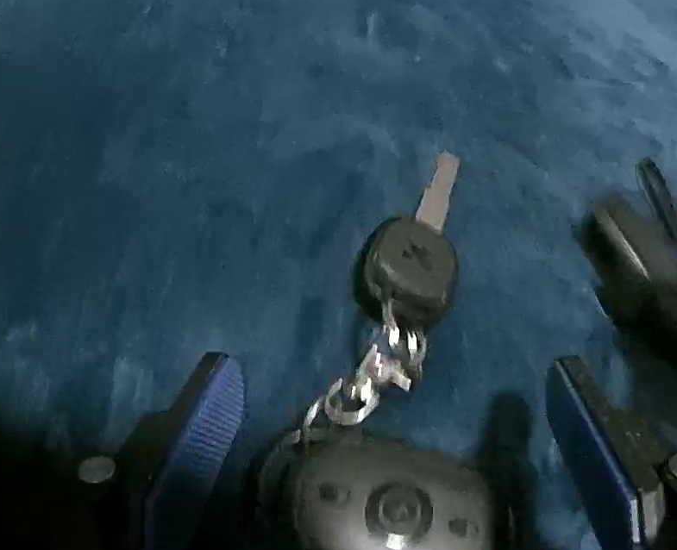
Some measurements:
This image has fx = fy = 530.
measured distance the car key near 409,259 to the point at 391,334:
0.8 inches
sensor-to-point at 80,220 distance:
4.7 inches
